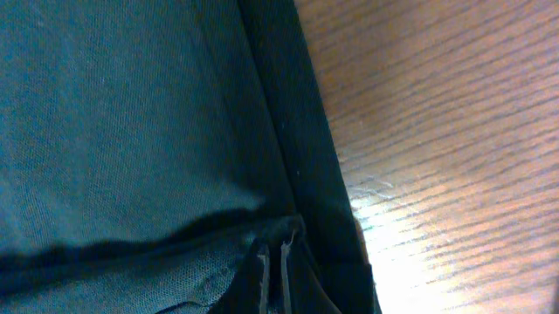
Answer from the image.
- Distance of the point at 197,288 from the lens?
- ~122 millimetres
- If I'm looking through this camera, how far away is the point at 13,147?
- ~116 millimetres
- Report the point-to-point distance between the point at 13,147 and the point at 430,263.
- ~178 millimetres
- What depth would a depth sensor at the camera report for the point at 38,48?
- ~103 millimetres
- distance from camera to the point at 430,263?
- ~115 millimetres
- The point at 144,117 — depth?
- ~108 millimetres
